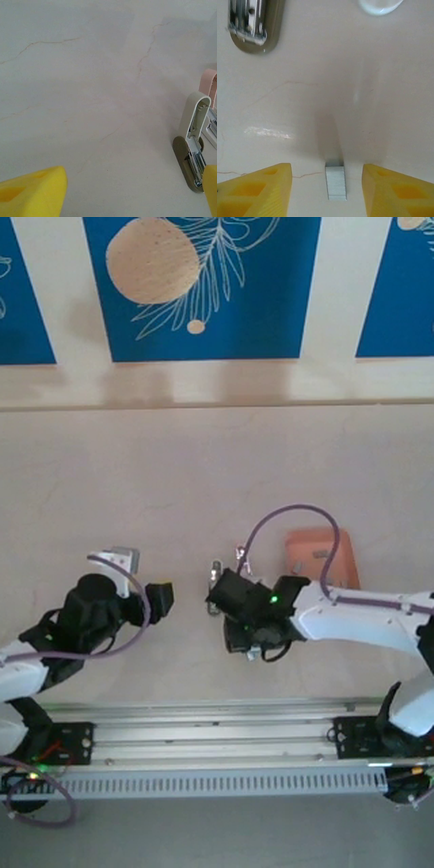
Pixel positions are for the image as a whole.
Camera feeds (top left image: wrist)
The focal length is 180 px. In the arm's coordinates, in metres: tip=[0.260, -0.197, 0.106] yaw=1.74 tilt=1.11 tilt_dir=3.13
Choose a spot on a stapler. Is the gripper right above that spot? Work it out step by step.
Stapler: pixel (191, 158)
Going straight down, the gripper lands at: (101, 201)
Offset right in the image ≈ 0.095 m
Offset up in the image ≈ 0.046 m
Image right, in the arm's axes = (cos(yaw), sin(yaw)) = (cos(1.74), sin(1.74)) = (-0.168, 0.986)
Image up, in the arm's axes = (-sin(yaw), cos(yaw)) = (-0.986, -0.168)
Move = offset right × image right + offset up × image up = 0.095 × (-0.168, 0.986) + 0.046 × (-0.986, -0.168) = (-0.061, 0.086) m
Target = tip + move = (0.260, -0.197) + (-0.061, 0.086) = (0.199, -0.111) m
Distance to move = √((-0.061)² + 0.086²) = 0.105 m
Lined up (within 0.02 m)? 0.105 ≥ 0.02, so no
